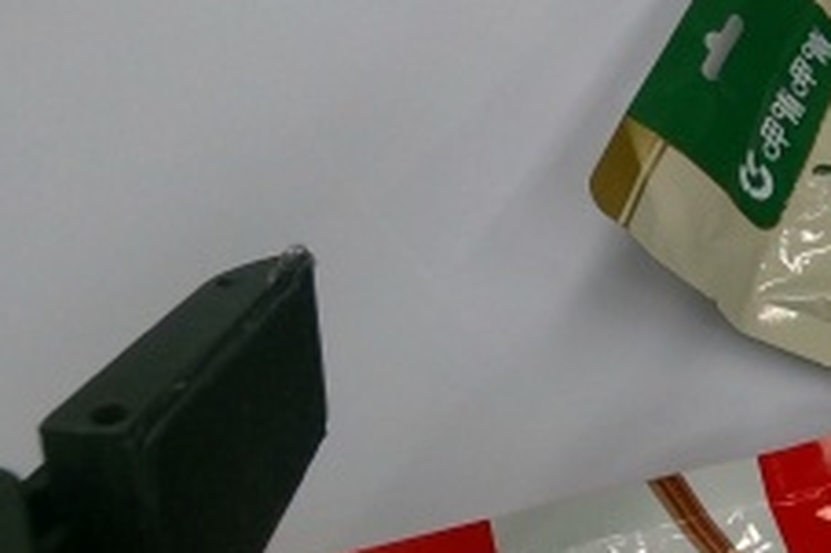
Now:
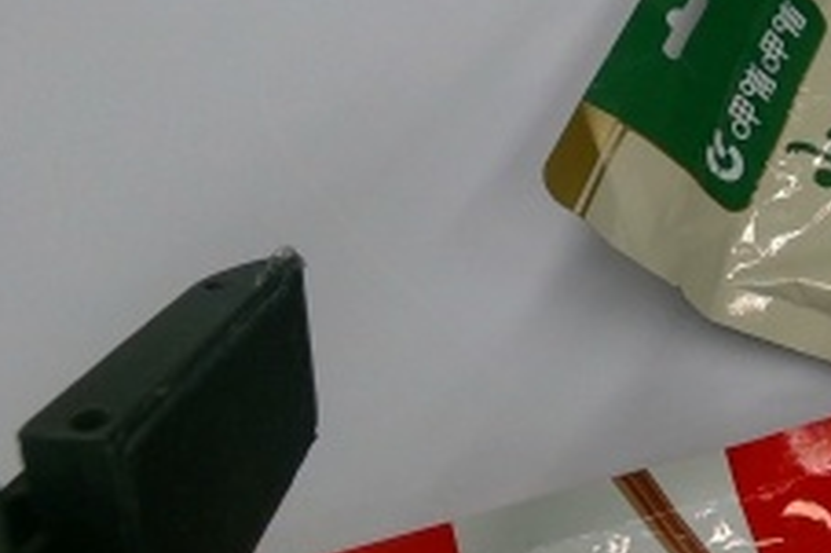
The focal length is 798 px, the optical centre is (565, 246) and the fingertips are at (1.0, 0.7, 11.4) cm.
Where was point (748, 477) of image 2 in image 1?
[779, 484]
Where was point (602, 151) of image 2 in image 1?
[643, 166]
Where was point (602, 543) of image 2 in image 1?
[635, 544]
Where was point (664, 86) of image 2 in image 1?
[702, 105]
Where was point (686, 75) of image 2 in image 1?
[722, 95]
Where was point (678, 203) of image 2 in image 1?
[713, 219]
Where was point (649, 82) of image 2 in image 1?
[688, 101]
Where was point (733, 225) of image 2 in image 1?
[764, 241]
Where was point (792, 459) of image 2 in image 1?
[824, 468]
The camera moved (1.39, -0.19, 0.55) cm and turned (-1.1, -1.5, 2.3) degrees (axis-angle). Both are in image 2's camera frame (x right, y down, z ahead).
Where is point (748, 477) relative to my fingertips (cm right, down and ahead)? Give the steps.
In image 1: (779, 484)
Lens distortion: small
With the camera's turn undone = (779, 484) rotated by (1.1, 1.5, -2.3) degrees = (809, 460)
Parallax in x = 809 - 748 = 61 px
Pixels from centre = 809 - 565 = 244 px
Depth = (focal length * move right - pixels from centre * move ahead) / parallax = (798 * 1.39 - 244 * 0.55) / 61 = (1109.22 - 134.2) / 61 = 975.02 / 61 = 16.0 cm
Right of the camera = (x - centre x) * depth / focal length = (748 - 565) * 16.0 / 798 = 3.7 cm
Down from the camera = (y - centre y) * depth / focal length = (477 - 246) * 16.0 / 798 = 4.6 cm
Offset = (right, down, depth) - fingertips = (3.7, 4.6, 16.0) - (1.0, 0.7, 11.4) = (2.7, 3.9, 4.6) cm
Between the fingers? no
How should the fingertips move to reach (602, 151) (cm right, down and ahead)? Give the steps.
In image 1: (643, 166)
Lens distortion: small
With the camera's turn undone = (643, 166) rotated by (1.1, 1.5, -2.3) degrees = (661, 147)
Parallax in x = 661 - 602 = 59 px
Pixels from centre = 661 - 565 = 96 px
Depth = (focal length * move right - pixels from centre * move ahead) / parallax = (798 * 1.39 - 96 * 0.55) / 59 = (1109.22 - 52.8) / 59 = 1056.42 / 59 = 17.9 cm
Right of the camera = (x - centre x) * depth / focal length = (602 - 565) * 17.9 / 798 = 0.8 cm
Down from the camera = (y - centre y) * depth / focal length = (151 - 246) * 17.9 / 798 = -2.1 cm
Offset = (right, down, depth) - fingertips = (0.8, -2.1, 17.9) - (1.0, 0.7, 11.4) = (-0.2, -2.8, 6.5) cm
Between the fingers? no
